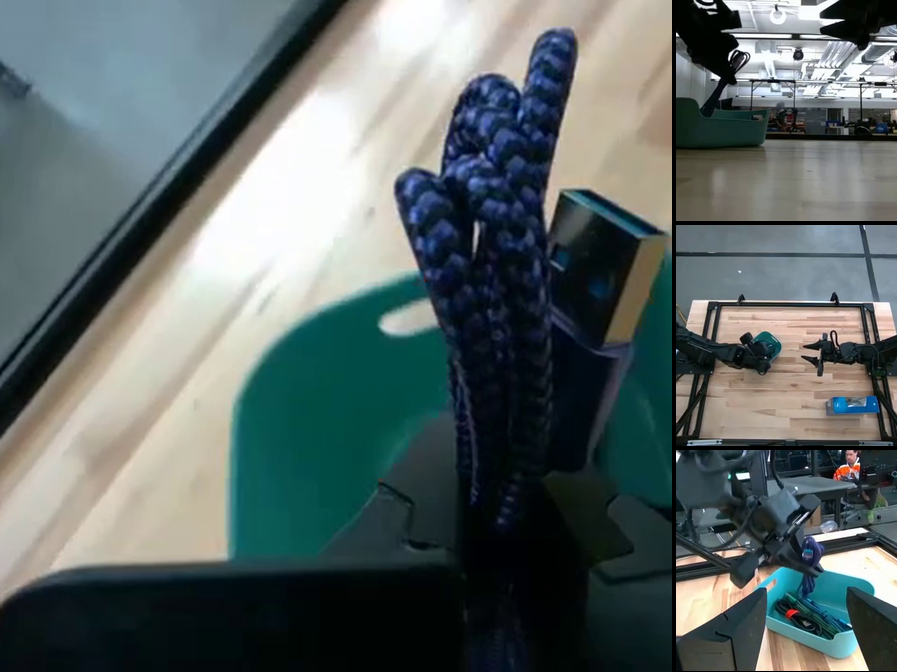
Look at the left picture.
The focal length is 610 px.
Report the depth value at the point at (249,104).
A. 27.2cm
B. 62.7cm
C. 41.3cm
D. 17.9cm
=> C.
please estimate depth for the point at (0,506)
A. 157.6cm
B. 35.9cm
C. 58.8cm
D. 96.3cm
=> B.
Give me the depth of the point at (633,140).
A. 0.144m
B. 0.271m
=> B.
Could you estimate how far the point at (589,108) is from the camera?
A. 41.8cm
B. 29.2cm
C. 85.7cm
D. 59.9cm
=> B.
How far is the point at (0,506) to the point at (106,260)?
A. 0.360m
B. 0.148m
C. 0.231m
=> B.
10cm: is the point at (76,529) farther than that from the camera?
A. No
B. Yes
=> B.
